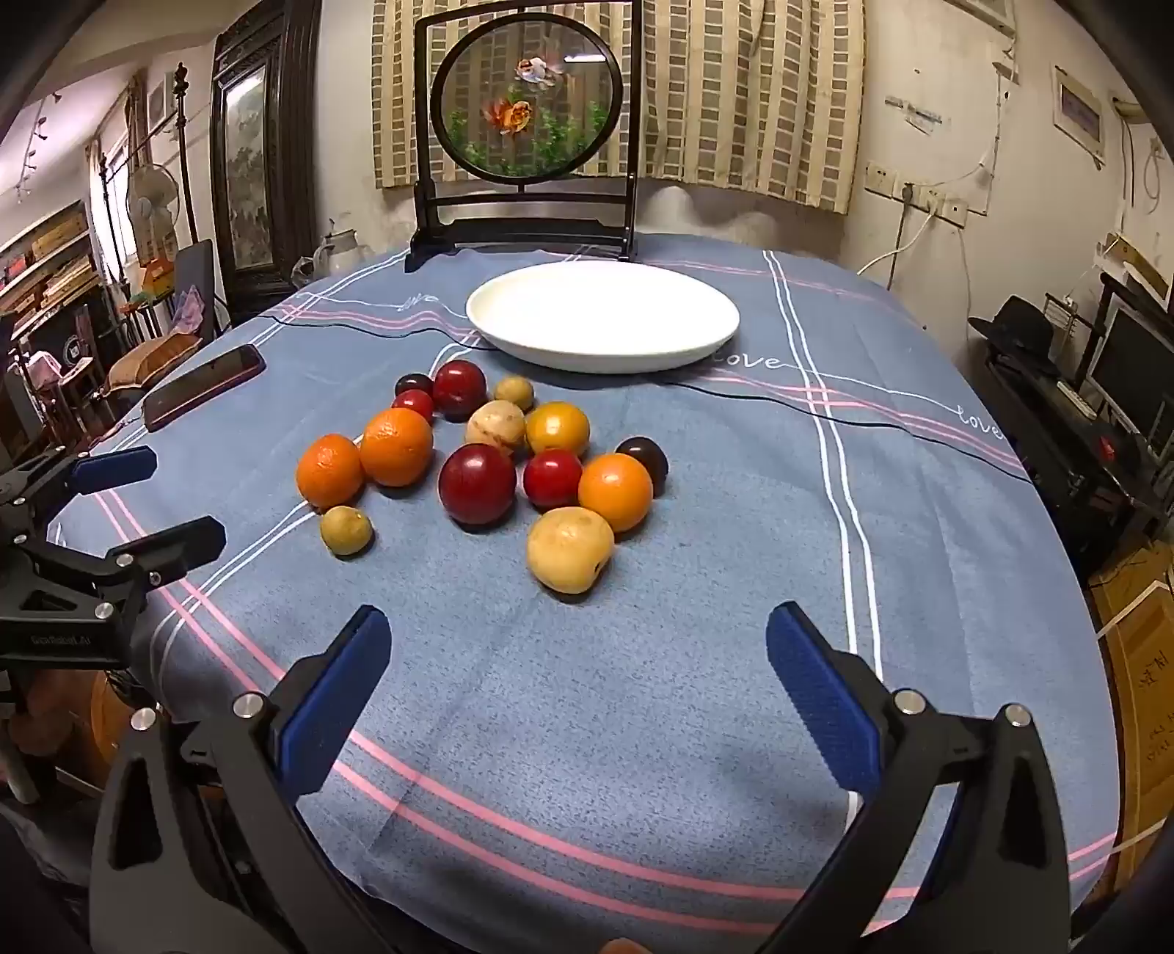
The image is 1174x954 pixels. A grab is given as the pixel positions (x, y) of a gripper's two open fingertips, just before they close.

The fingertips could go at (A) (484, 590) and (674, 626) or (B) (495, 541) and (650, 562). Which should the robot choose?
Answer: B

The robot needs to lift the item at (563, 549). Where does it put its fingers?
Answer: [[503, 565], [632, 567]]

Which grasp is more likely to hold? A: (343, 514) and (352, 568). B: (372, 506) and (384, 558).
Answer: A

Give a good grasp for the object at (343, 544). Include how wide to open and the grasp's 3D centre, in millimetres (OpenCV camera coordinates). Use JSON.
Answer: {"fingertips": [[312, 538], [389, 532]], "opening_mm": 46, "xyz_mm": [-122, 30, 215]}

